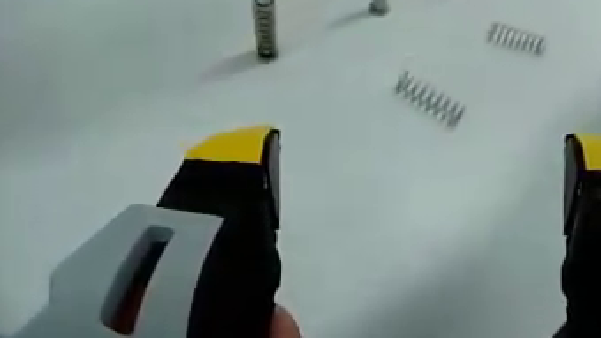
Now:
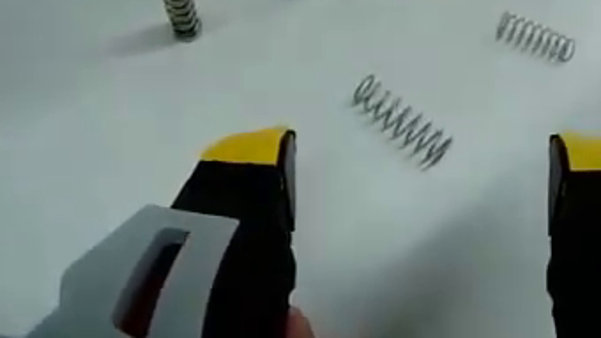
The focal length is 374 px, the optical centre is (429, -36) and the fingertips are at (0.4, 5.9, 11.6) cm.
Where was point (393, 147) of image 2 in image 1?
[426, 119]
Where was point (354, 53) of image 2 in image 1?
[390, 63]
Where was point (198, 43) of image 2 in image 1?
[276, 64]
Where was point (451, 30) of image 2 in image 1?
[456, 39]
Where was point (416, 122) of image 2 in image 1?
[441, 99]
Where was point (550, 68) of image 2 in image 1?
[530, 59]
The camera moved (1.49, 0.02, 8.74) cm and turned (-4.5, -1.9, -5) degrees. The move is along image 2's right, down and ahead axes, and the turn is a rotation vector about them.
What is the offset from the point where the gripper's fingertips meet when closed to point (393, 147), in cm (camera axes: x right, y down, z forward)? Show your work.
In image 1: (426, 119)
Lens distortion: large, but it mostly cancels out here
With the camera's turn undone = (426, 119) rotated by (4.5, 1.9, 5) degrees = (426, 85)
Parallax in y = 85 - 147 = -62 px
Pixels from centre = 85 - (-36) = 121 px
Depth = (focal length · move down - pixels from centre · move ahead) / parallax = (374 · 0.02 - 121 · 8.74) / (-62) = (7.48 - 1057.54) / (-62) = -1050.06 / (-62) = 16.9 cm
Right of the camera ≈ -1.7 cm
Down from the camera ≈ 9.1 cm
From the fingertips = (right, down, depth) - fingertips = (-1.7, 9.1, 16.9) - (0.4, 5.9, 11.6) = (-2.1, 3.2, 5.3) cm
Would the fingertips close on that exact spot? no
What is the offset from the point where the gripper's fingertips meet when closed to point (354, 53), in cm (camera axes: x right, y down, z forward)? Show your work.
In image 1: (390, 63)
Lens distortion: small
With the camera's turn undone = (390, 63) rotated by (4.5, 1.9, 5) degrees = (396, 29)
Parallax in x = 396 - 354 = 42 px
Pixels from centre = 396 - 429 = -33 px
Depth = (focal length · move right - pixels from centre · move ahead) / parallax = (374 · 1.49 - (-33) · 8.74) / 42 = (557.26 - (-288.42)) / 42 = 845.68 / 42 = 20.1 cm
Right of the camera = (x - centre x) · depth / focal length = (354 - 429) · 20.1 / 374 = -4.0 cm
Down from the camera = (y - centre y) · depth / focal length = (53 - (-36)) · 20.1 / 374 = 4.8 cm
From the fingertips = (right, down, depth) - fingertips = (-4.0, 4.8, 20.1) - (0.4, 5.9, 11.6) = (-4.4, -1.1, 8.5) cm
Would the fingertips close on that exact spot? no
